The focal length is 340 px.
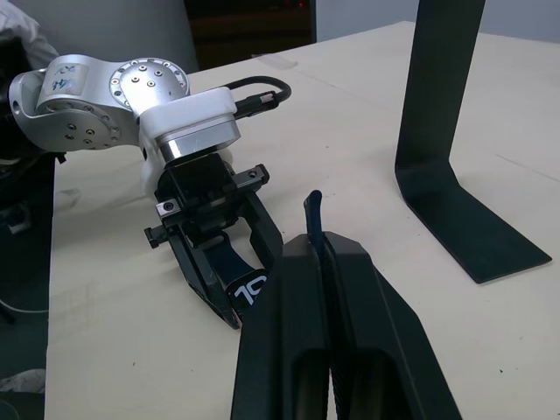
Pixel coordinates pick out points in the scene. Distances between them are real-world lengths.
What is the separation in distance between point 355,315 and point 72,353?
8.03 inches

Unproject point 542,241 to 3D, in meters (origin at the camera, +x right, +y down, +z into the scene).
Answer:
(0.183, 0.024, 0.234)

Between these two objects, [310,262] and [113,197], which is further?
[113,197]

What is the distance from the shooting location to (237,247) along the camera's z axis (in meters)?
0.254

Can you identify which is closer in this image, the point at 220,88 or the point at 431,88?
the point at 220,88

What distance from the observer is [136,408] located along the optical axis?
170 mm

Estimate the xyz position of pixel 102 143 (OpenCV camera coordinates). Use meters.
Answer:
(-0.134, -0.048, 0.259)

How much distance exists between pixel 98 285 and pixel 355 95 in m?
0.405

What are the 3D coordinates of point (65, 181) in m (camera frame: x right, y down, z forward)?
(-0.233, -0.028, 0.370)

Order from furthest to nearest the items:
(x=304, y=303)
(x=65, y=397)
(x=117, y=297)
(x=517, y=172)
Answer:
(x=517, y=172) > (x=117, y=297) > (x=65, y=397) > (x=304, y=303)

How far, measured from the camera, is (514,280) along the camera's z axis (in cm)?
20.9

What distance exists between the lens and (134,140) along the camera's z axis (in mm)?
261

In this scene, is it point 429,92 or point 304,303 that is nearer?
point 304,303

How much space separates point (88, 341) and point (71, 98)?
0.157 meters

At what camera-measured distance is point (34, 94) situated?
0.805 ft

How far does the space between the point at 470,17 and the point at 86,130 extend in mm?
275

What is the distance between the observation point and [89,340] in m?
0.205

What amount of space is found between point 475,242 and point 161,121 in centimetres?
21.9

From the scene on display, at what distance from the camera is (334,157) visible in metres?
0.349

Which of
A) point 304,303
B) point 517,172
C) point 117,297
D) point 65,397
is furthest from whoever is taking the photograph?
point 517,172

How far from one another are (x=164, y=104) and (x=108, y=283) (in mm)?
135

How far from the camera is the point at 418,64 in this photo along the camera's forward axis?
0.236 m

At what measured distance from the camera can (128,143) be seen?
0.866ft
